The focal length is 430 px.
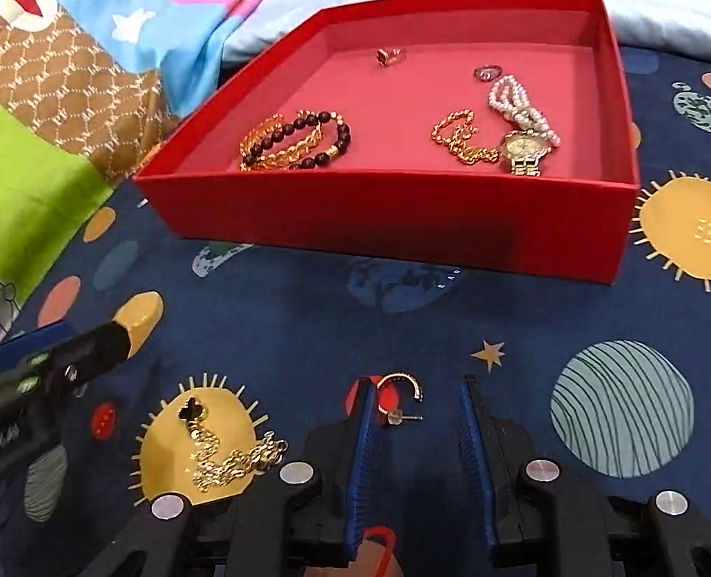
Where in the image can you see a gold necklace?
(217, 474)

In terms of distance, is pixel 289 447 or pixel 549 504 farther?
pixel 289 447

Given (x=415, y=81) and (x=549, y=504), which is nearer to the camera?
(x=549, y=504)

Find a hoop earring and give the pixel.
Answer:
[401, 395]

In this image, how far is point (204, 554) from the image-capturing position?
0.07 meters

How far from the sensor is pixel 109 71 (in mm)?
378

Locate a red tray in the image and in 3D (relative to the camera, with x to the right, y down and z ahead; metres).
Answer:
[386,219], at (0.011, -0.026, 0.160)

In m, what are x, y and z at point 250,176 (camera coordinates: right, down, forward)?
(-0.044, -0.046, 0.170)

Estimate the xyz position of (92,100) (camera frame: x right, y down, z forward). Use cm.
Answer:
(-28.5, -19.2, 35.7)

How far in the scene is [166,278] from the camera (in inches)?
9.00

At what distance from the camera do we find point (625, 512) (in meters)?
0.06

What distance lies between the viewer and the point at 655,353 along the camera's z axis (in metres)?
0.12

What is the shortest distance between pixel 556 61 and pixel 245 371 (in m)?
0.28

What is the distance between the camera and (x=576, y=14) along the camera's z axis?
0.24 metres

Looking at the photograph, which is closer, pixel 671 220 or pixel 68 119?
pixel 671 220

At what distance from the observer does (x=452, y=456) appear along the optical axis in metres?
0.13

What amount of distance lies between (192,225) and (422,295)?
0.14 metres

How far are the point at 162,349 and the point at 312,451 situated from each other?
0.14 m

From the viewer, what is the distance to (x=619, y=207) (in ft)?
0.37

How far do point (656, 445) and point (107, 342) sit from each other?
0.20 m
